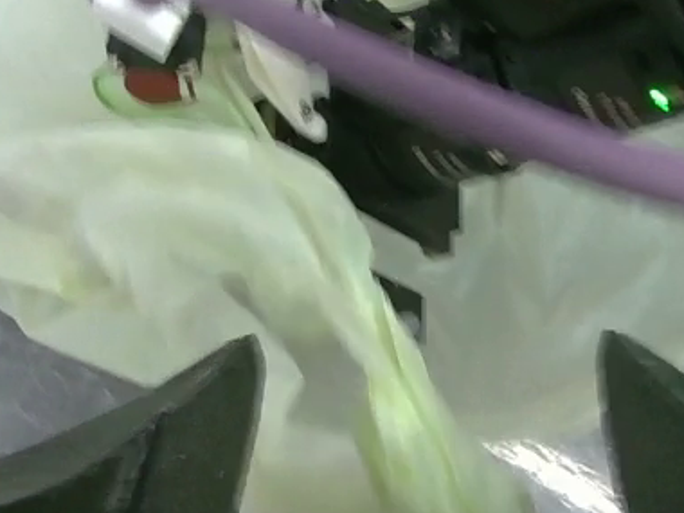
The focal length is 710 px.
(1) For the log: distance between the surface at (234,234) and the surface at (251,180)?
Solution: 1.5cm
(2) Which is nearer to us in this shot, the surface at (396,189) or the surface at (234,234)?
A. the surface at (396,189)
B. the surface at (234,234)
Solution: B. the surface at (234,234)
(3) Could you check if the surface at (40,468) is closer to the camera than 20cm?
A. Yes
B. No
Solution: A. Yes
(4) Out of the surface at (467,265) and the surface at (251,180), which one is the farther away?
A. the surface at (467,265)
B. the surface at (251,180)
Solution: A. the surface at (467,265)
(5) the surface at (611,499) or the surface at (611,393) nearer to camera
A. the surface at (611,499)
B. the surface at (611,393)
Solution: B. the surface at (611,393)
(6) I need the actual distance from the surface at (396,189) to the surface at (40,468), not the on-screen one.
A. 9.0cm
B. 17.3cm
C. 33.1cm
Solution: B. 17.3cm
